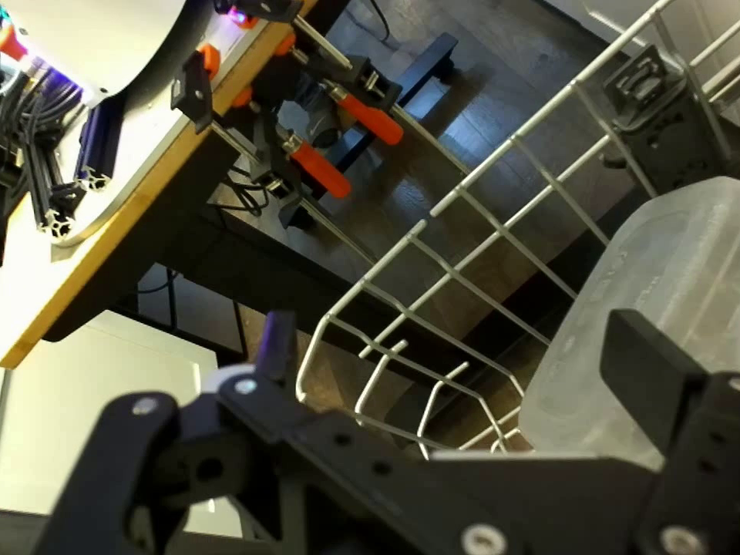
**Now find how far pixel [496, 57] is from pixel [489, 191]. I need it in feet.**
1.5 ft.

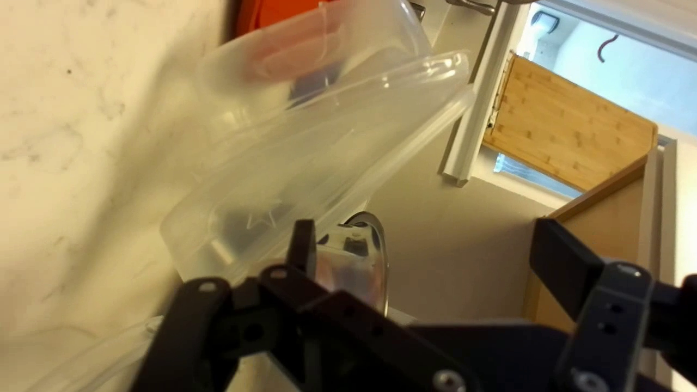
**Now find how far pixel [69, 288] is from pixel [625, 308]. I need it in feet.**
0.8 ft.

